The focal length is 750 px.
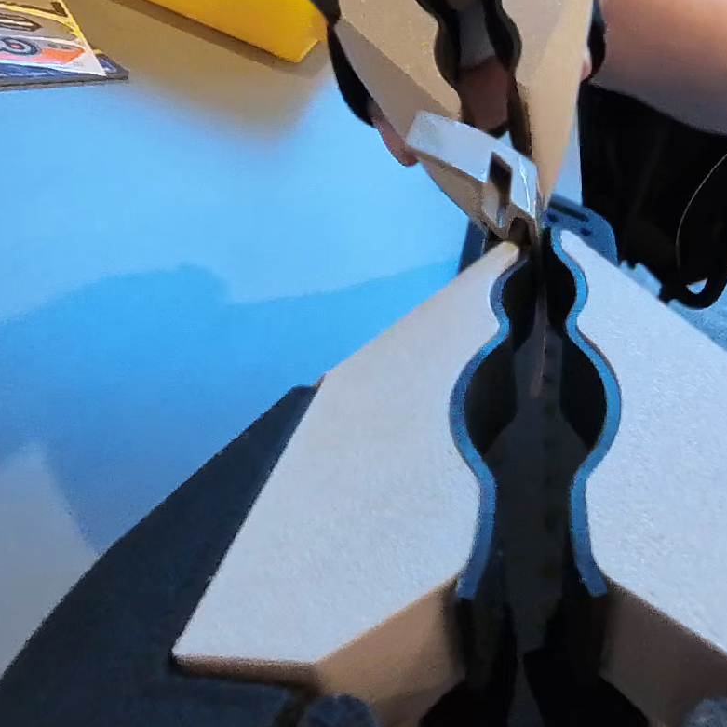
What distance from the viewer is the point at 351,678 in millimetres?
69

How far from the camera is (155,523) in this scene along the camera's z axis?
87 millimetres

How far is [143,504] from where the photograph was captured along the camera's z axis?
0.267m

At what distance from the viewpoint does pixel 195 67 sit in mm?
508

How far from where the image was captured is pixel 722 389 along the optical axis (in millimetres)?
87

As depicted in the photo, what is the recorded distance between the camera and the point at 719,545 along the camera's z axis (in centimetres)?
6.9

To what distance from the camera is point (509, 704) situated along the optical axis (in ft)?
0.730

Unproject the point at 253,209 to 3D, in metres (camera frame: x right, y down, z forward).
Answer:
(-0.050, -0.081, 0.410)

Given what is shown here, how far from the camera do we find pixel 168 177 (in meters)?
0.409

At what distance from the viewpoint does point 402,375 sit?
0.100m

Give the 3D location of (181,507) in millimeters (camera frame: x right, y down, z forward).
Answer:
(-17, 15, 88)
